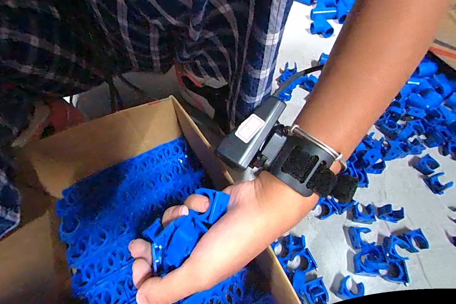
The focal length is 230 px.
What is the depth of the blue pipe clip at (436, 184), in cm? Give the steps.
Edges: (427, 175), (443, 194)
Physical size: about 3.8 cm
Size in the image = sqrt((443 - 427)^2 + (194 - 175)^2) = 25 px
Depth = focal length * physical size / size in the image = 230 * 3.8 / 25 = 35.0 cm
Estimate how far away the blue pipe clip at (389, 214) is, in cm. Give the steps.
Edges: (376, 209), (404, 216)
Physical size: about 4.1 cm
Size in the image = sqrt((404 - 376)^2 + (216 - 209)^2) = 29 px
Depth = focal length * physical size / size in the image = 230 * 4.1 / 29 = 32.5 cm
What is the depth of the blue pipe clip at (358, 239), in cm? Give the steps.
Edges: (350, 242), (374, 242)
Physical size: about 3.4 cm
Size in the image = 374 - 350 = 24 px
Depth = focal length * physical size / size in the image = 230 * 3.4 / 24 = 32.6 cm
